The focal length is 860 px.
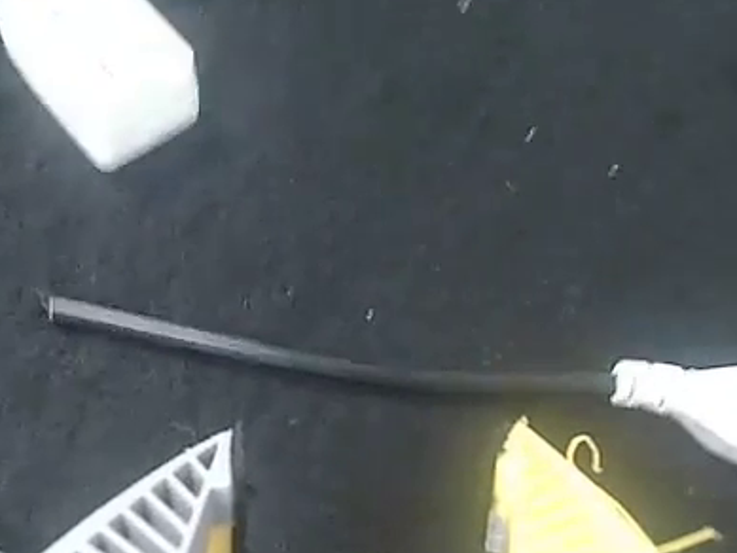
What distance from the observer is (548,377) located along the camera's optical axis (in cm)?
20.3

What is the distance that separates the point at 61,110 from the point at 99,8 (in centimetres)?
2.7

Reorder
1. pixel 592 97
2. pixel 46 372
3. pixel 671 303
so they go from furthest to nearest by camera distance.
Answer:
pixel 592 97, pixel 671 303, pixel 46 372

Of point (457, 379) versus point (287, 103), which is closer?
point (457, 379)

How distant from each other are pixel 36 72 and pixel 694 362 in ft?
0.583

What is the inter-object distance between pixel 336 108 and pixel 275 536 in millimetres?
114

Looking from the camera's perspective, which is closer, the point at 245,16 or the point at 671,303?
the point at 671,303

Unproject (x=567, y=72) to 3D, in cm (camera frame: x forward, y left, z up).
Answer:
(24.8, -5.5, 5.6)

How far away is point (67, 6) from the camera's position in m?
0.217

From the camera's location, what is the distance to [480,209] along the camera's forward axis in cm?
22.4

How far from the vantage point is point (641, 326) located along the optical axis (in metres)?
0.213

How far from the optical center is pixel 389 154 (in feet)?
0.751

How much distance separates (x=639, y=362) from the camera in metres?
0.206

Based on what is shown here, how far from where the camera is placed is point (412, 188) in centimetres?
22.5

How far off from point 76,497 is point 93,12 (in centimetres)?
11.9

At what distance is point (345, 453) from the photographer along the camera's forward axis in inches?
7.47

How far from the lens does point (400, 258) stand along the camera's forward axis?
214mm

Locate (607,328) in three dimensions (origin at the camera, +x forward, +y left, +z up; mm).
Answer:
(212, -58, -13)

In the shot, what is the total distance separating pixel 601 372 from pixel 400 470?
0.179 ft

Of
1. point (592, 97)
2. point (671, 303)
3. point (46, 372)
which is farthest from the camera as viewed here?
point (592, 97)

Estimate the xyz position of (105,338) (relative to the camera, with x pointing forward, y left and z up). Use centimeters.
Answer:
(19.6, 6.1, -1.4)

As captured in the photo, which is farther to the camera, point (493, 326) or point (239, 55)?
point (239, 55)
